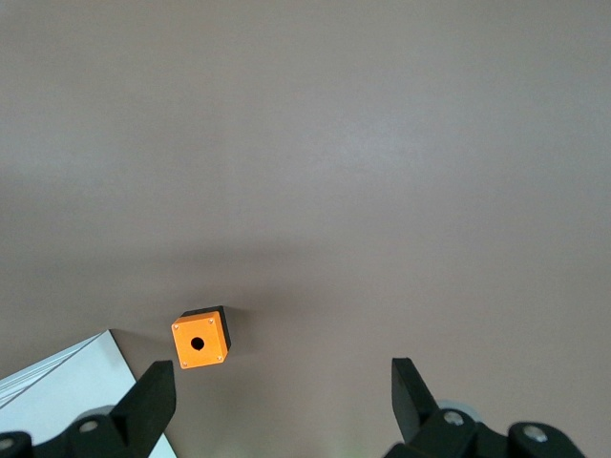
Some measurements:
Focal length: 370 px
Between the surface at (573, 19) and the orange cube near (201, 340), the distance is 792 mm.
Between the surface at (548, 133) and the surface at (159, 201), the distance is 664 mm.
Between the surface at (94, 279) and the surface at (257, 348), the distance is 313 mm.
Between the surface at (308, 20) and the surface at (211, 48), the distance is 164 mm.
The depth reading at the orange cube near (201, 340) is 603 mm.
